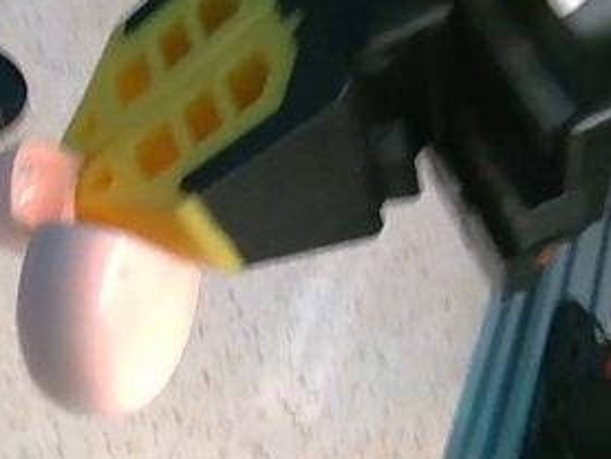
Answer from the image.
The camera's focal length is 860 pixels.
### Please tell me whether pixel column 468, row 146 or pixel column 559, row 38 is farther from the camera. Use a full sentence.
Between pixel column 468, row 146 and pixel column 559, row 38, the more distant from the lens is pixel column 468, row 146.

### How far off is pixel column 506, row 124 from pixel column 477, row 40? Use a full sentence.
The distance from pixel column 477, row 40 to pixel column 506, row 124 is 1.8 cm.

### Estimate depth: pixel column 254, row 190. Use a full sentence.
In camera coordinates, pixel column 254, row 190 has a depth of 16.2 cm.

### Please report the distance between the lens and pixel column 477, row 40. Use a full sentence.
Pixel column 477, row 40 appears at a camera distance of 15.3 cm.

